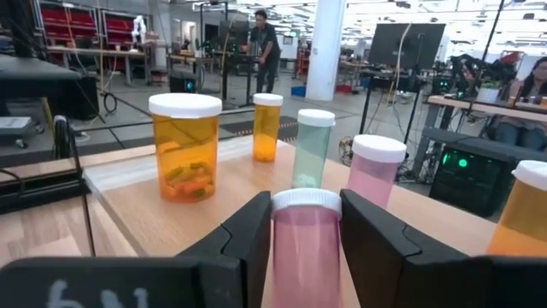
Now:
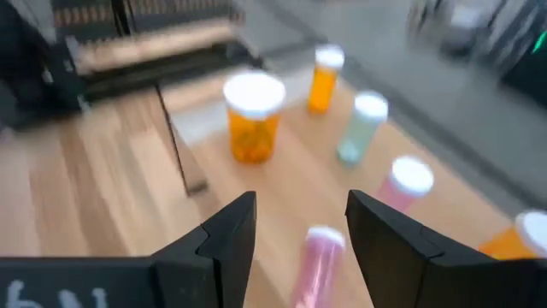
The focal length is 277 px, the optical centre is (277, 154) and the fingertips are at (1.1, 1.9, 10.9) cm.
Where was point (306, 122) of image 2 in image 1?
[253, 169]
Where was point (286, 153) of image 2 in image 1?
[231, 190]
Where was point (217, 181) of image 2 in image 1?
[139, 224]
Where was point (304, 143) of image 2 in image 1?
[252, 183]
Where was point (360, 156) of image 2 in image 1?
[318, 184]
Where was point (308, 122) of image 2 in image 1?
[255, 169]
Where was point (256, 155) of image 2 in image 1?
[192, 189]
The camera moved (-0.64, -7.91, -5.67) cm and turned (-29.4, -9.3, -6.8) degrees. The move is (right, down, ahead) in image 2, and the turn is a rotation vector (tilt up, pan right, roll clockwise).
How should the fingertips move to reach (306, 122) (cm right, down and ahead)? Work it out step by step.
Match in image 1: (253, 169)
Lens distortion: small
With the camera's turn undone = (253, 169) rotated by (29.4, 9.3, 6.8) degrees = (306, 17)
Disparity in y = 17 − 122 = -105 px
Pixels from centre = 17 − 154 = -137 px
Depth = (focal length × move down − pixels from centre × move ahead) ÷ disparity = (277 × (-7.91) − (-137) × (-5.67)) ÷ (-105) = (-2191.07 − 776.79) ÷ (-105) = -2967.86 ÷ (-105) = 28.3 cm
Right of the camera = (x − centre x) × depth ÷ focal length = (306 − 277) × 28.3 ÷ 277 = 3.0 cm
Down from the camera = (y − centre y) × depth ÷ focal length = (122 − 154) × 28.3 ÷ 277 = -3.3 cm
Offset = (right, down, depth) − fingertips = (3.0, -3.3, 28.3) − (1.1, 1.9, 10.9) = (1.9, -5.2, 17.4) cm
Would closing now pinch that exact spot? no
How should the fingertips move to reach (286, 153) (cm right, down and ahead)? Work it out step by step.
Match in image 1: (231, 190)
Lens distortion: small
With the camera's turn undone = (231, 190) rotated by (29.4, 9.3, 6.8) degrees = (280, 39)
Disparity in y = 39 − 153 = -114 px
Pixels from centre = 39 − 154 = -115 px
Depth = (focal length × move down − pixels from centre × move ahead) ÷ disparity = (277 × (-7.91) − (-115) × (-5.67)) ÷ (-114) = (-2191.07 − 652.05) ÷ (-114) = -2843.12 ÷ (-114) = 24.9 cm
Right of the camera = (x − centre x) × depth ÷ focal length = (286 − 277) × 24.9 ÷ 277 = 0.8 cm
Down from the camera = (y − centre y) × depth ÷ focal length = (153 − 154) × 24.9 ÷ 277 = -0.1 cm
Offset = (right, down, depth) − fingertips = (0.8, -0.1, 24.9) − (1.1, 1.9, 10.9) = (-0.3, -2.0, 14.0) cm
Would closing now pinch that exact spot? no
